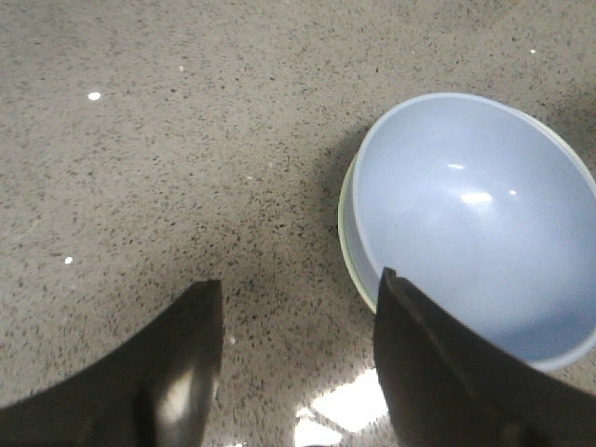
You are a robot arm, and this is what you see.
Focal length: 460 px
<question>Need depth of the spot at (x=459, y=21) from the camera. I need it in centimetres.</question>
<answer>Approx. 31.8 cm.</answer>
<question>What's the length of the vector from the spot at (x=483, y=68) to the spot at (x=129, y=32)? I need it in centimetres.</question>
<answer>Approx. 23.6 cm.</answer>
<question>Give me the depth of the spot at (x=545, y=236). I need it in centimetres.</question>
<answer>Approx. 24.8 cm.</answer>
